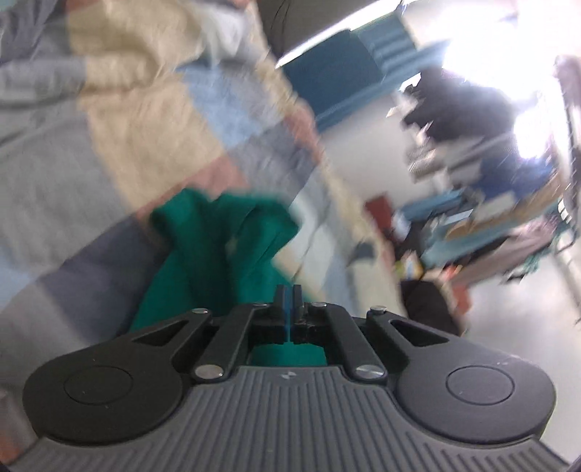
between the point at [410, 56] and the point at [262, 54] which is further from camera
A. the point at [262, 54]
B. the point at [410, 56]
B. the point at [410, 56]
What distance separates the point at [224, 345] from the camera?
A. 74mm
B. 26mm
C. 44mm
A. 74mm
How far does the camera sit from the point at [460, 213]?
A. 2911mm
B. 1872mm
B. 1872mm
Estimate how far from the lens the point at [57, 231] is.
A. 123mm
B. 65mm
C. 232mm
C. 232mm
